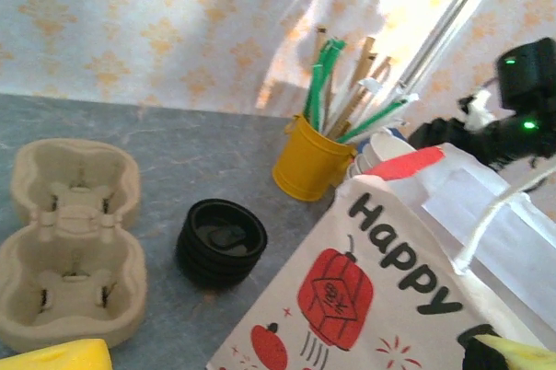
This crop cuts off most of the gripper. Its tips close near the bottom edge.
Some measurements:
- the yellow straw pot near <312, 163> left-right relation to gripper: Right.
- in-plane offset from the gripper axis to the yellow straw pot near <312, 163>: Right 3.9 cm and down 8.0 cm.
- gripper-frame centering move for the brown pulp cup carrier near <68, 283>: Left 18.9 cm and down 11.3 cm.
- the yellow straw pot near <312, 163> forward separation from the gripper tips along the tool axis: 44.0 cm.
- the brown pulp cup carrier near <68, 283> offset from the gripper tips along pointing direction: 18.7 cm.
